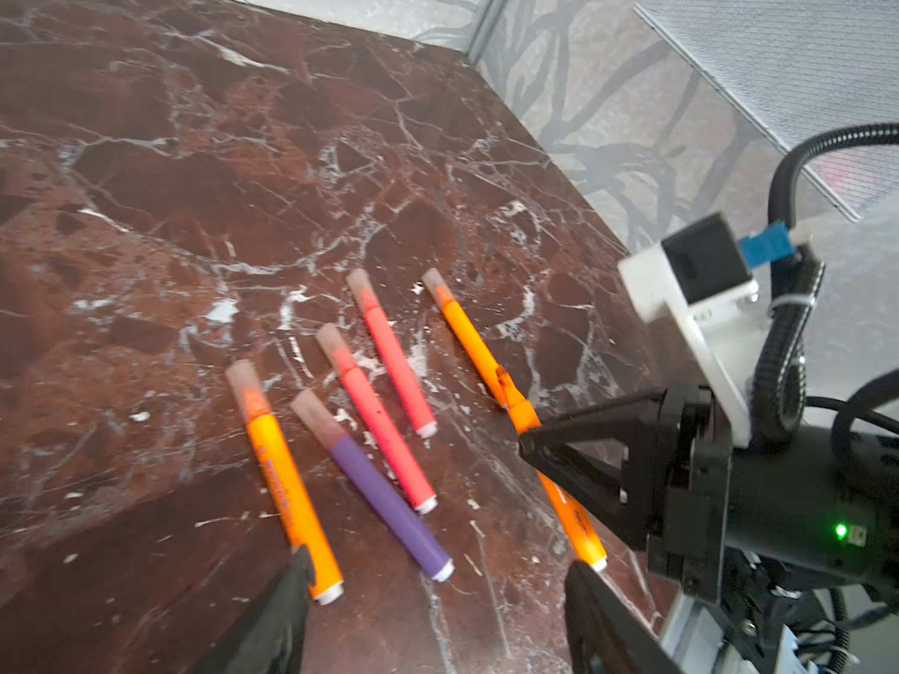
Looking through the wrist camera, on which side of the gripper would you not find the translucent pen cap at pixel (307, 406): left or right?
right

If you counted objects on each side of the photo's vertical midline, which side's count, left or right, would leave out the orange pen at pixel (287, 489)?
right

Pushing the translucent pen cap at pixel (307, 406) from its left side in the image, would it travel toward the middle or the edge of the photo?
the middle

